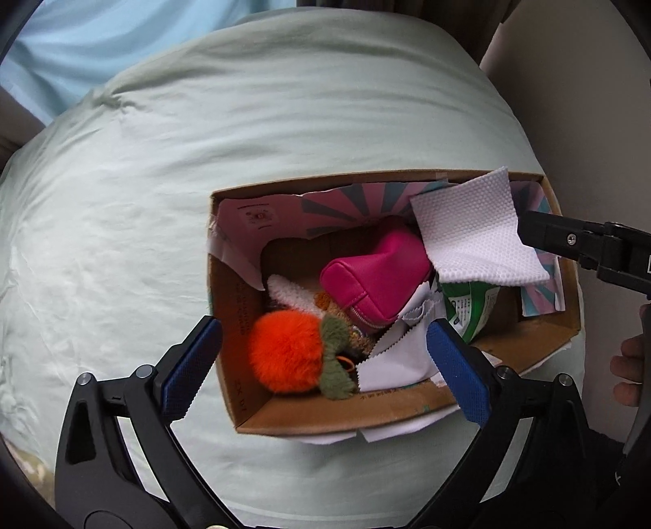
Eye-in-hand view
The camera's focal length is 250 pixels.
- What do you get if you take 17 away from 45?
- Taking 17 away from 45 leaves 28.
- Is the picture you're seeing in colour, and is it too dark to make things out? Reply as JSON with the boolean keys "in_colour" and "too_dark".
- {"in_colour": true, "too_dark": false}
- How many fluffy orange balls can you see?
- Just one.
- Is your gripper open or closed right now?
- It's open.
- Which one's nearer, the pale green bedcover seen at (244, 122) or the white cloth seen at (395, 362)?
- The white cloth.
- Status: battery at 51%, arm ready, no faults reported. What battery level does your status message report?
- The battery level is reported as 51%.
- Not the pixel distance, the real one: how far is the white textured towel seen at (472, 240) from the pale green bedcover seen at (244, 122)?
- 0.296 m.
